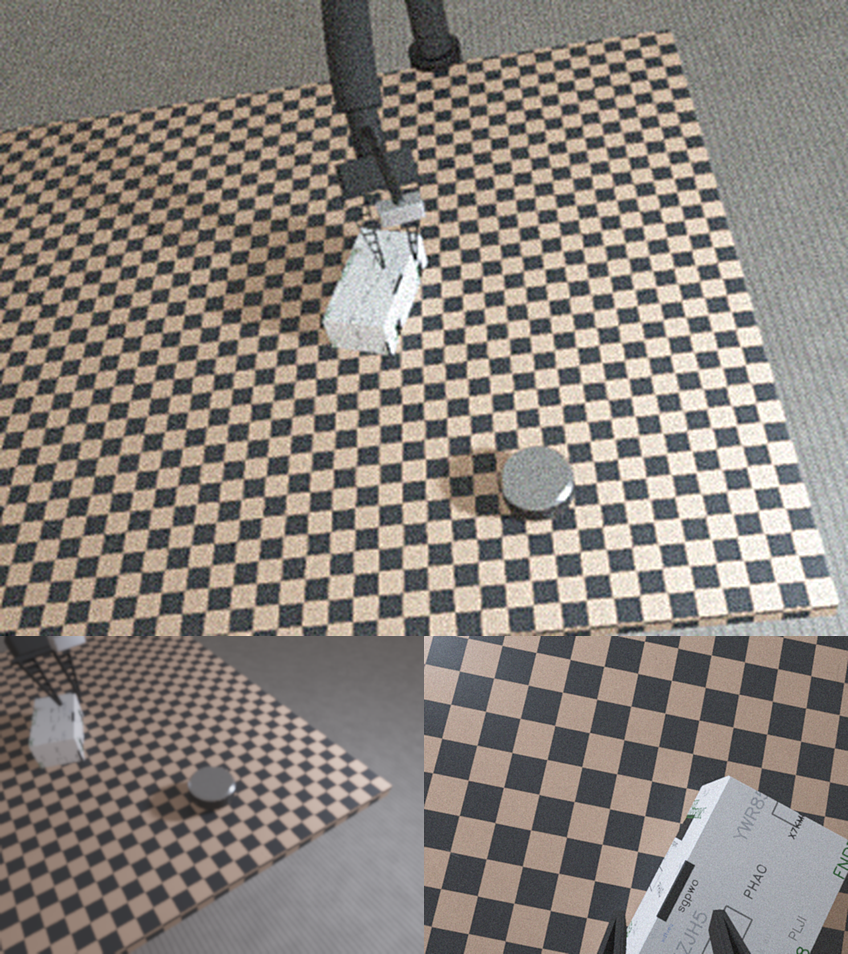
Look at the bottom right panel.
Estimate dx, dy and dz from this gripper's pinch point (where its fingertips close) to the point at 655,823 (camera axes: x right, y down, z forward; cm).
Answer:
(0.1, -3.3, 9.3)

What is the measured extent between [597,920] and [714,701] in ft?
0.651

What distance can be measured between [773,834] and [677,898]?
6.6 cm

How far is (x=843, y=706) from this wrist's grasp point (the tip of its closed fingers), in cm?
23.0

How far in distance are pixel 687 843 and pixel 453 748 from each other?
0.196 m

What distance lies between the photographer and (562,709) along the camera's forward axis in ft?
0.710

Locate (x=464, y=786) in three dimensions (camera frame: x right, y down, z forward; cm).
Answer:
(-13.5, -0.7, 21.0)

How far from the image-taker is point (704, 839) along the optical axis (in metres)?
0.152

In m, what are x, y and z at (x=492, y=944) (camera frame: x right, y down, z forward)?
(-0.109, 0.113, 0.202)

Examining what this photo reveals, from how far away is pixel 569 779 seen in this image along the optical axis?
0.696ft

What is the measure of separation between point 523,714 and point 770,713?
0.667 ft

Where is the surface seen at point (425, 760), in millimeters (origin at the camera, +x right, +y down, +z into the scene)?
(-167, -28, 211)

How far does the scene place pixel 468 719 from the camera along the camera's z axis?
0.702 ft

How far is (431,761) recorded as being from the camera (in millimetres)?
211

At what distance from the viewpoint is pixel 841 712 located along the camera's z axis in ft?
0.727

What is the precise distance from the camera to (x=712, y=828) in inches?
6.00

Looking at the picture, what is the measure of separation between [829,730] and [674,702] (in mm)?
131

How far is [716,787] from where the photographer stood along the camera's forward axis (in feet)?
0.549

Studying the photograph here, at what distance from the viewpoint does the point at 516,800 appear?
0.210 metres

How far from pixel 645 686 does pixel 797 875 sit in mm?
173

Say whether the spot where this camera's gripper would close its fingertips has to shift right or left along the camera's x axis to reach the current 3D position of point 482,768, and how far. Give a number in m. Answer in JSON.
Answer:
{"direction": "left", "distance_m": 0.136}
